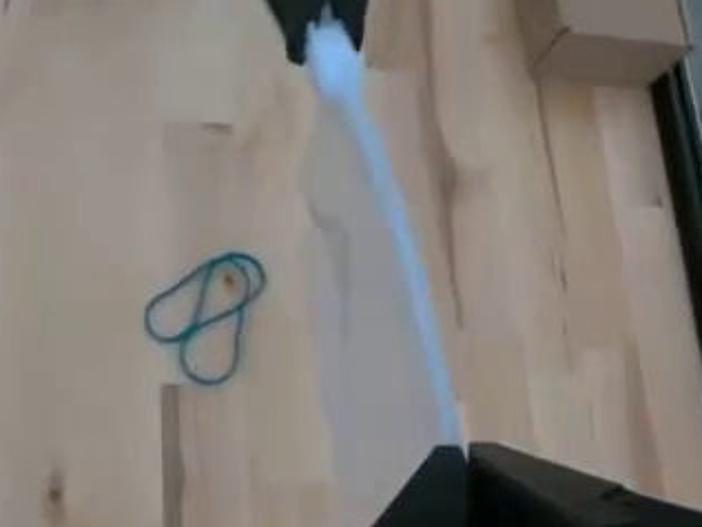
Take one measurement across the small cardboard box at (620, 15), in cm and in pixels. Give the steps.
Actual size ~ 11.5 cm
Edges: (519, 15), (683, 15)
Apparent size = 683 - 519 = 164 px
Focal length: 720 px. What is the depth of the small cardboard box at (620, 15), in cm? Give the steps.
Distance from the camera = focal length * actual size / apparent size = 720 * 11.5 / 164 = 50.5 cm
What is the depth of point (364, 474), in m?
0.40
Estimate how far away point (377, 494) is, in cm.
40.3
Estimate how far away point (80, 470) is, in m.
0.36
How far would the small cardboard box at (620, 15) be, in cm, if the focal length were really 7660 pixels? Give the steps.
Distance from the camera = focal length * actual size / apparent size = 7660 * 11.5 / 164 = 537.1 cm
